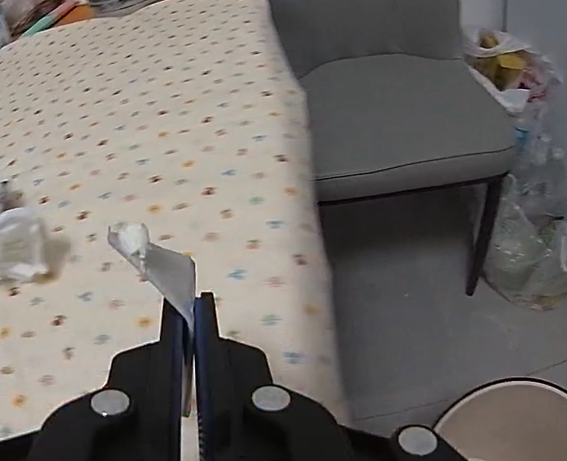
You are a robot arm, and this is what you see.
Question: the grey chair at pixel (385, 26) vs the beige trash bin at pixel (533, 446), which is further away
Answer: Probably the grey chair.

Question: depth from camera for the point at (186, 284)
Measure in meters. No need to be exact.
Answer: Maybe 0.12 m.

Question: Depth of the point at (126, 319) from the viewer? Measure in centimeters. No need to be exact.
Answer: Looks like 25 cm.

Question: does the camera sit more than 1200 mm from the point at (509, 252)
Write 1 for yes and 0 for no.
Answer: 0

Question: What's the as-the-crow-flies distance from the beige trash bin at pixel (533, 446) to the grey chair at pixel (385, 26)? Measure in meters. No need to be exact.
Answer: Somewhere around 0.87 m.

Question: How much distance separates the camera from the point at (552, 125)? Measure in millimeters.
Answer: The camera is 1073 mm from the point at (552, 125).

